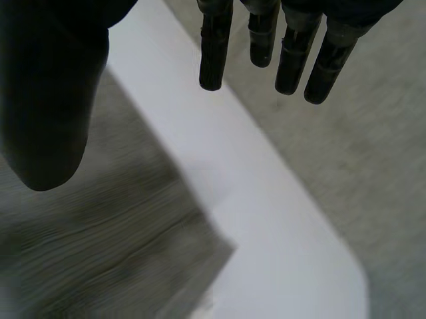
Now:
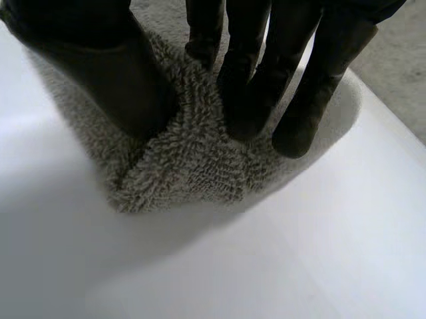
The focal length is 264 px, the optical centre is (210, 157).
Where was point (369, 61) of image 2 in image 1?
[246, 88]
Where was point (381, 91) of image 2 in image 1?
[255, 114]
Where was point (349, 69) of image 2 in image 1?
[231, 93]
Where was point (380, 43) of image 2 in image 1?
[254, 74]
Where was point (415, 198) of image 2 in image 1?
[258, 209]
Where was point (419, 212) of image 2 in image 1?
[258, 221]
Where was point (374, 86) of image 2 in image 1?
[250, 110]
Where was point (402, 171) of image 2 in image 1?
[253, 186]
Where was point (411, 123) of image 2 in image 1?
[276, 144]
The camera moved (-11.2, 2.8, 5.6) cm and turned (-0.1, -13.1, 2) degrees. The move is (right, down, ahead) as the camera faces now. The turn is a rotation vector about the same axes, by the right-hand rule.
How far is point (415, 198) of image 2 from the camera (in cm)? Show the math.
In image 1: (258, 209)
Lens distortion: small
Without the rotation = (258, 209) rotated by (0.1, 13.1, -2) degrees = (326, 209)
Parallax in x = 326 - 415 = -89 px
Pixels from centre = 326 - 210 = 116 px
Depth = (focal length · move right - pixels from centre · move ahead) / parallax = (264 · (-11.2) - 116 · 5.6) / (-89) = (-2956.8 - 649.6) / (-89) = -3606.4 / (-89) = 40.5 cm
